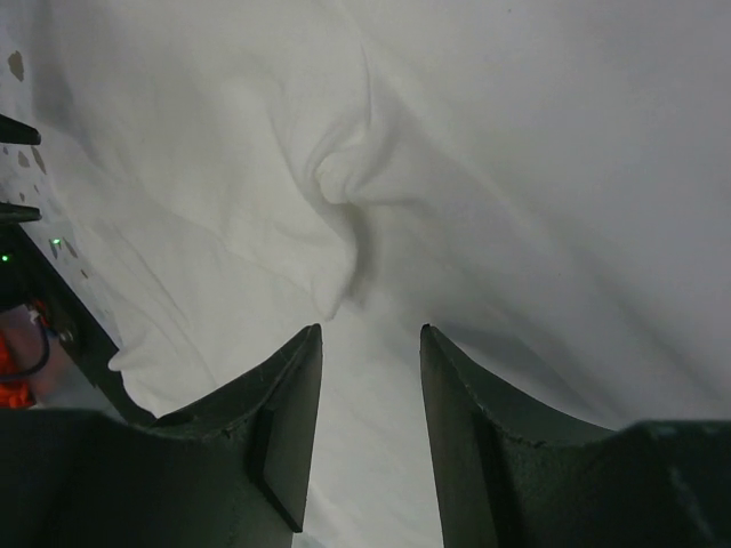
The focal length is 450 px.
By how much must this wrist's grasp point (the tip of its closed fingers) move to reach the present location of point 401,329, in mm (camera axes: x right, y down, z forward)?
(11, 0, 20)

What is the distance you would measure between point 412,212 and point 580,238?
0.049m

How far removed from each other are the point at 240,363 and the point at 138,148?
0.129 metres

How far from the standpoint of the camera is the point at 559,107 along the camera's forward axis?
0.341ft

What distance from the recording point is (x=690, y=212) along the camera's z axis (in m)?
0.098

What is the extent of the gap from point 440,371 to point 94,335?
420 mm

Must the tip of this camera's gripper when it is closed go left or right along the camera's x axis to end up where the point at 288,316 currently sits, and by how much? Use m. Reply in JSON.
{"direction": "left", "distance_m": 0.039}

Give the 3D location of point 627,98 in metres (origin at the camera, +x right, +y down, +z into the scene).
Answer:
(0.054, -0.039, 0.095)

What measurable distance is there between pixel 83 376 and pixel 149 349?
0.723 feet

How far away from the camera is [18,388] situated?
2.437 feet

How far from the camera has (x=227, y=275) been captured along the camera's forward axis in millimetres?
229

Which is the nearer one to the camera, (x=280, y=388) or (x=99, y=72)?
(x=280, y=388)

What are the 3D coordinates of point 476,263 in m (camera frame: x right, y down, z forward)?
(0.031, -0.005, 0.136)

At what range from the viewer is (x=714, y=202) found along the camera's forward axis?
0.310 feet

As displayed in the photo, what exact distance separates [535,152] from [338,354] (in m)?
0.124

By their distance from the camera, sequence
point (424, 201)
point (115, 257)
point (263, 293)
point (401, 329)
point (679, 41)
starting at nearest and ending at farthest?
point (679, 41) → point (424, 201) → point (401, 329) → point (263, 293) → point (115, 257)

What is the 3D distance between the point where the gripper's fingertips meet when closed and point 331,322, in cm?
4.7

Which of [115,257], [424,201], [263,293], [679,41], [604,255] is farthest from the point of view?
[115,257]

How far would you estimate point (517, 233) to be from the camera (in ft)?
0.406

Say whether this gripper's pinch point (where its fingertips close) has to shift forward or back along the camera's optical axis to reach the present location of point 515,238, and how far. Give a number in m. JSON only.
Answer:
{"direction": "back", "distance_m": 0.025}

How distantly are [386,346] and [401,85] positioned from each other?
0.320ft

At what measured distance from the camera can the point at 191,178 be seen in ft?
0.685

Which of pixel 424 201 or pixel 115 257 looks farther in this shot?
pixel 115 257

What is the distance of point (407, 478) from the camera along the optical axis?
211 mm

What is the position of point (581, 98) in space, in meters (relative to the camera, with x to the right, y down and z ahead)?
(0.047, -0.041, 0.100)

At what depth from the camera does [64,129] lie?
0.892ft
